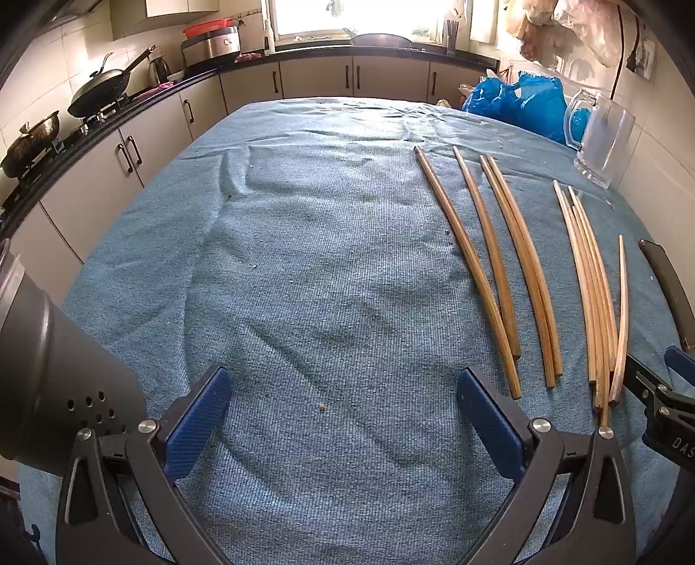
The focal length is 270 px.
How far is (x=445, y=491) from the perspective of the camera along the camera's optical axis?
8.0cm

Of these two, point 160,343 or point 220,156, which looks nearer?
point 160,343

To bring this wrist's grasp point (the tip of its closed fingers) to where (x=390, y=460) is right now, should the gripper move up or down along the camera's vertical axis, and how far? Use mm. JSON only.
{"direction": "down", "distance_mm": 33}

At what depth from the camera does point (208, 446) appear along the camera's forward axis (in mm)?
91

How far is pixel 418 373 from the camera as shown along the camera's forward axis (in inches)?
4.45

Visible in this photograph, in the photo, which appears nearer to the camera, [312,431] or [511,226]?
[312,431]

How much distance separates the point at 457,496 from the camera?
0.078 m

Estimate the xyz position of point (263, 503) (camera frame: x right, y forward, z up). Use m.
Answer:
(-0.033, 0.078, -0.085)

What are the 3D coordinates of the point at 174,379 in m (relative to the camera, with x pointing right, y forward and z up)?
(-0.085, 0.108, -0.044)

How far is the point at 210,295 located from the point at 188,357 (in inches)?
1.51

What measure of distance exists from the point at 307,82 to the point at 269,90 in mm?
206

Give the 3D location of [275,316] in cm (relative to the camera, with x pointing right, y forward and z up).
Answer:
(-3.5, 13.1, -1.3)

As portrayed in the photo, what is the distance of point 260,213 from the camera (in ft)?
0.588

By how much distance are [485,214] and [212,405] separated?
0.679ft

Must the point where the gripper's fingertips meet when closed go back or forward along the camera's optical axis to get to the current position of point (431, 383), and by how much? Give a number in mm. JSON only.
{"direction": "back", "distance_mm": 20}

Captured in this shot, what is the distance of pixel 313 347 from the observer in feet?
0.397

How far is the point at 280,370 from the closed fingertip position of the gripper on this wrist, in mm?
33

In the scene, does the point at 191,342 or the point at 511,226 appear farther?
the point at 511,226

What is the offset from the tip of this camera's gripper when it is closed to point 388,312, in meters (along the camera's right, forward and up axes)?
(0.022, 0.001, 0.024)

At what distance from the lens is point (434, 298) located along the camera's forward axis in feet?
0.447

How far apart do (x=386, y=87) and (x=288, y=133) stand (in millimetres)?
1122

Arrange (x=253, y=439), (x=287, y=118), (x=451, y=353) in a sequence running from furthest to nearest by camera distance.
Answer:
1. (x=287, y=118)
2. (x=451, y=353)
3. (x=253, y=439)

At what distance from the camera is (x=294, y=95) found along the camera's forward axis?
3.579 ft

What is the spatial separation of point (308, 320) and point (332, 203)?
0.095m

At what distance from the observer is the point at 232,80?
1004 mm

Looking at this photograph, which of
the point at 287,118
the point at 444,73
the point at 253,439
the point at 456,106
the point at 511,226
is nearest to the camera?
the point at 253,439

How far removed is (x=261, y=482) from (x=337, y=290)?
0.329ft
